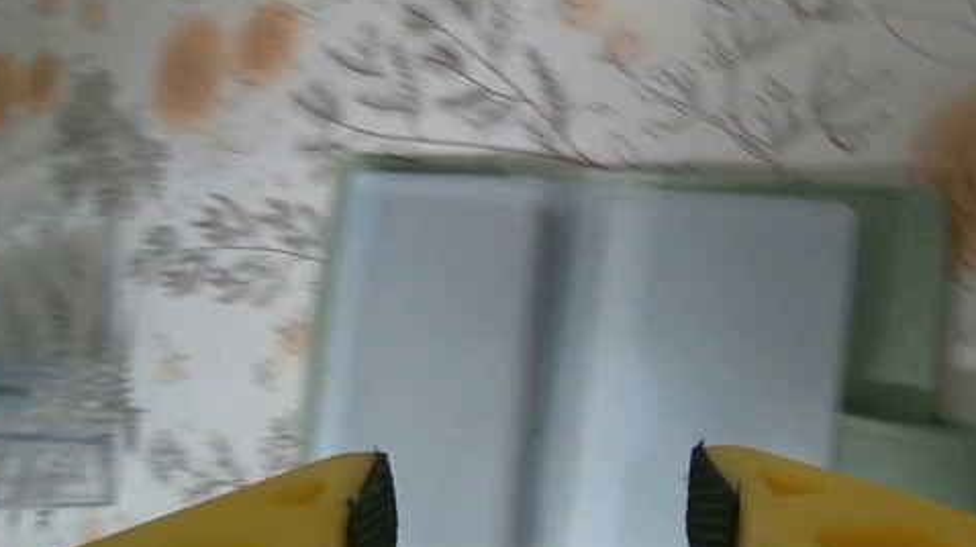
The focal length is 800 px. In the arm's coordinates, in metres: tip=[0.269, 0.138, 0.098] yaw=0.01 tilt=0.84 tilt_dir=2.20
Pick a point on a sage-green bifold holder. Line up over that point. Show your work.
Sage-green bifold holder: at (538, 327)
Spot straight below the gripper: (753, 429)
Gap right in the image: about -0.048 m
Gap up in the image: about 0.021 m
Image right, in the arm's axes = (cos(yaw), sin(yaw)) = (cos(0.01), sin(0.01)) = (1.000, 0.010)
Image up, in the arm's axes = (-sin(yaw), cos(yaw)) = (-0.010, 1.000)
Move = gap right * image right + gap up * image up = -0.048 * (1.000, 0.010) + 0.021 * (-0.010, 1.000) = (-0.048, 0.021) m
Target = tip + move = (0.269, 0.138) + (-0.048, 0.021) = (0.221, 0.159) m
Distance to move = sqrt((-0.048)^2 + 0.021^2) = 0.052 m
Already lined up (within 0.02 m)? 0.052 >= 0.02, so no
